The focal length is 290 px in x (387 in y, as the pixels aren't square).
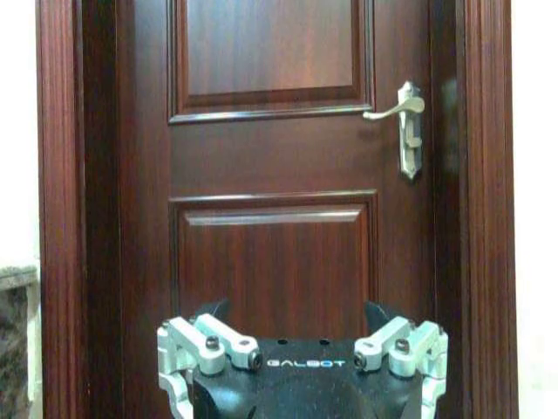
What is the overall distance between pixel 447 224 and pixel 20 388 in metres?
0.81

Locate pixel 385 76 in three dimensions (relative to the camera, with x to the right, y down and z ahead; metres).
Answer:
(0.212, -0.212, 0.588)

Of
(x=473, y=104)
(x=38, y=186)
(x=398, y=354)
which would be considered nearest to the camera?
(x=398, y=354)

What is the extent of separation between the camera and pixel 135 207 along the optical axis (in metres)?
0.62

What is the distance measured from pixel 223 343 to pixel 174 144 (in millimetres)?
546

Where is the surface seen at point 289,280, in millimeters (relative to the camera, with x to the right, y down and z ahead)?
(11, 108, 599)

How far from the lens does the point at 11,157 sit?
524mm

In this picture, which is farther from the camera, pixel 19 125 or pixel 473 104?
pixel 19 125

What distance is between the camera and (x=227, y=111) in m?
0.61

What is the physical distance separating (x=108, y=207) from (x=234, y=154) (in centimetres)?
27.4

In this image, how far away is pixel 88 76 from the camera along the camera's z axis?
0.54 m

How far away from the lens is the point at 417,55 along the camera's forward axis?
1.915 feet

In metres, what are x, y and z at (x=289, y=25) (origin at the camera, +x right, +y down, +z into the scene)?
(0.012, -0.299, 0.604)

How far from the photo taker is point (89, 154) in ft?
1.76

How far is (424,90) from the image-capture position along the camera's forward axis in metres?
0.58

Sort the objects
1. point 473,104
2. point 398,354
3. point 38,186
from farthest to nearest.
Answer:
point 38,186
point 473,104
point 398,354

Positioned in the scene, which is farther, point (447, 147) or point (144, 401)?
point (144, 401)

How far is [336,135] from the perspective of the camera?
0.59 meters

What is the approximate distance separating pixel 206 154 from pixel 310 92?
24.5 cm

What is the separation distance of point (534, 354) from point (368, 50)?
1.670 feet

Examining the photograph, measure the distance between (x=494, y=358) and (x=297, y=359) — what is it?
0.49 m

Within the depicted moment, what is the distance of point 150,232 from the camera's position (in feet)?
2.02

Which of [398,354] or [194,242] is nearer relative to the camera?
[398,354]
